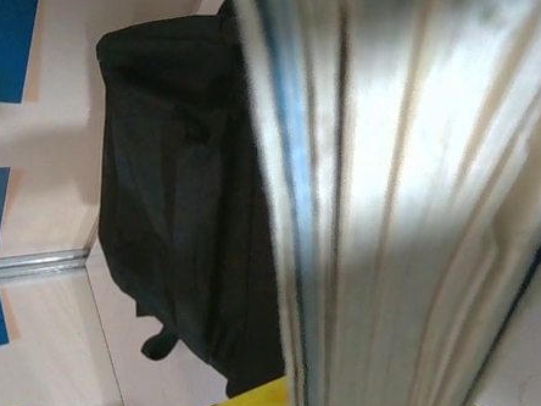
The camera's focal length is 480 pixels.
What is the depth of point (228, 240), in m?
0.385
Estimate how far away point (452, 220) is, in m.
0.054
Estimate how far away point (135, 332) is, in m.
0.708
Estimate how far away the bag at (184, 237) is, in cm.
42.1
